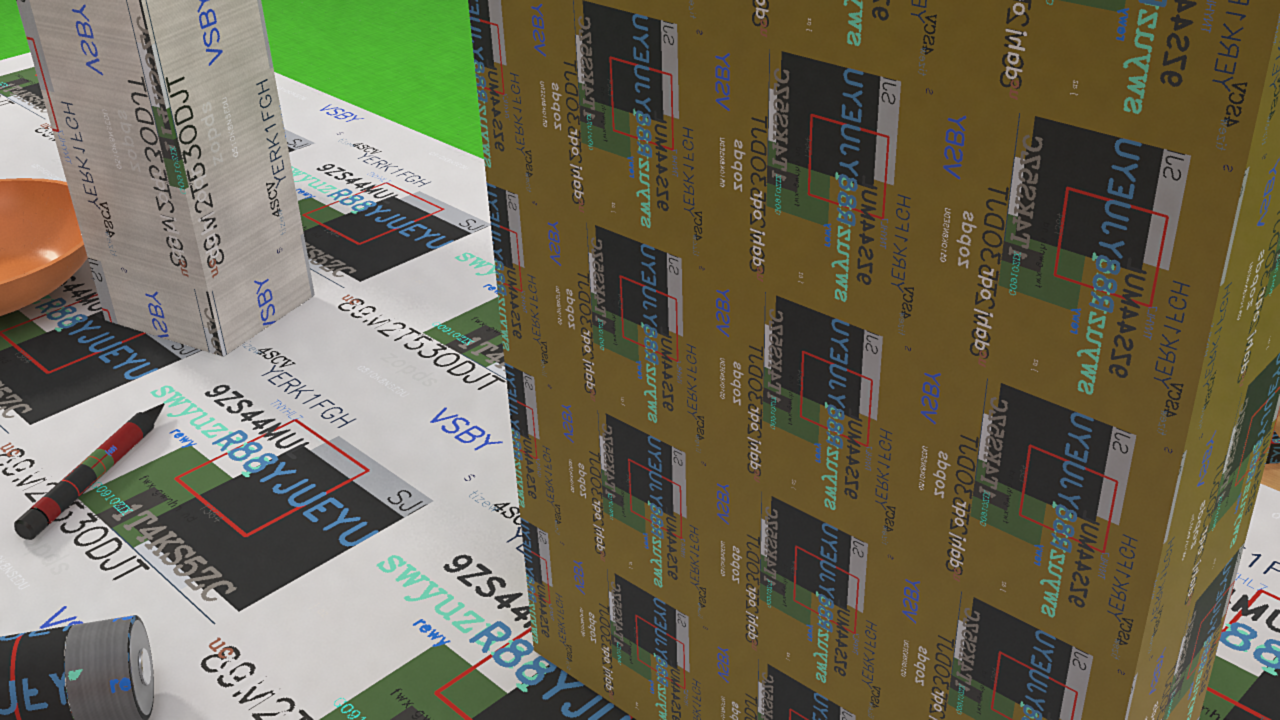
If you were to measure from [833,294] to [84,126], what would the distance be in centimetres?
41.6

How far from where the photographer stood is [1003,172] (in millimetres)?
251

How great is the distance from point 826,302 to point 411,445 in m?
0.296

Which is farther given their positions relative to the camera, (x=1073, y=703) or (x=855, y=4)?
(x=1073, y=703)

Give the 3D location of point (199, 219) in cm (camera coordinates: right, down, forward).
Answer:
(-19.0, -6.0, 58.6)

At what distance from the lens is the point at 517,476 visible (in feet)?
1.355

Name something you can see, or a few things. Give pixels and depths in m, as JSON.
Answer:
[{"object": "pen", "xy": [86, 474], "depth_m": 0.533}]

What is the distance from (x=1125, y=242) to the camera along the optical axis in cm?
24.0

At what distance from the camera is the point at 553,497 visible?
0.404 metres

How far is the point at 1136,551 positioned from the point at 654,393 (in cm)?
12.9

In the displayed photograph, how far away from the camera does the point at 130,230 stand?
607mm

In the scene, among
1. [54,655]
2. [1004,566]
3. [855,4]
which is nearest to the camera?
[855,4]

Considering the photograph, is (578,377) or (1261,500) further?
(1261,500)

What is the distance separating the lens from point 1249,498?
303 millimetres

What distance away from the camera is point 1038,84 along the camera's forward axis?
23.9 cm

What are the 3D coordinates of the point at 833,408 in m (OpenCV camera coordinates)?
(0.044, 0.011, 0.307)

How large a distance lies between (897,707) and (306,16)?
9.925ft

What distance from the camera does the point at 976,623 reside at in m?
0.305
